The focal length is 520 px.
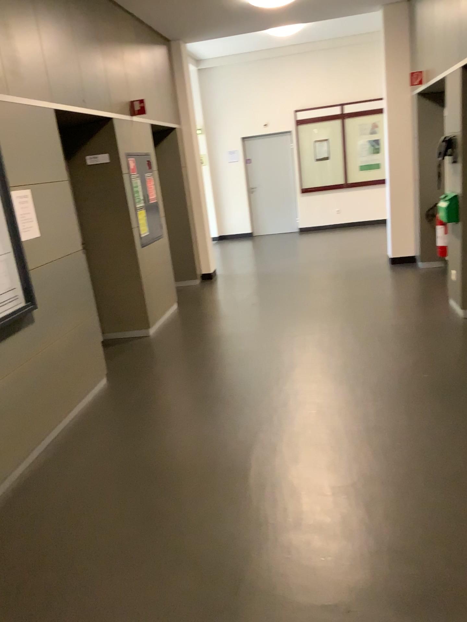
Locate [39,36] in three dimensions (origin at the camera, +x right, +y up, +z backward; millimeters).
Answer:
(-1322, 1831, -3527)

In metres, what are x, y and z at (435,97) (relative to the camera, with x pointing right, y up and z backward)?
(1.92, 1.96, -4.89)

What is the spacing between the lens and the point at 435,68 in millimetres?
4496

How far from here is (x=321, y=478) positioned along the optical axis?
261cm

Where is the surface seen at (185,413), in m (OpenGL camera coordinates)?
(-0.32, -0.73, -3.48)

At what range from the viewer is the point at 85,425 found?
348 cm

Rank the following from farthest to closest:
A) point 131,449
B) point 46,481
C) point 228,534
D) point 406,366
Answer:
point 406,366, point 131,449, point 46,481, point 228,534

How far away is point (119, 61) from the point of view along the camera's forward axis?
4898mm

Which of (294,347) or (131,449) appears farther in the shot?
(294,347)

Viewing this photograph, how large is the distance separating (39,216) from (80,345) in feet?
3.28

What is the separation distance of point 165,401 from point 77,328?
85cm

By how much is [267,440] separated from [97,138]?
3231mm

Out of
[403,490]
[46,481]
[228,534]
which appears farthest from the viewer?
[46,481]

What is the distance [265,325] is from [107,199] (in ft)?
6.31

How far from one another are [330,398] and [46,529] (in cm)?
188

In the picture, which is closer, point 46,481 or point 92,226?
point 46,481

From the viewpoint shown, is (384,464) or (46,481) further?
(46,481)

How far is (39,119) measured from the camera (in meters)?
3.42

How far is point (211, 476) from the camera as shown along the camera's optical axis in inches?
108

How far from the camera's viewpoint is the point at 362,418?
10.3 feet

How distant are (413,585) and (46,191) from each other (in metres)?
3.06

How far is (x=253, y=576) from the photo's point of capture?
6.70ft

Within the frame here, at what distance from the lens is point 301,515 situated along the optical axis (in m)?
2.36
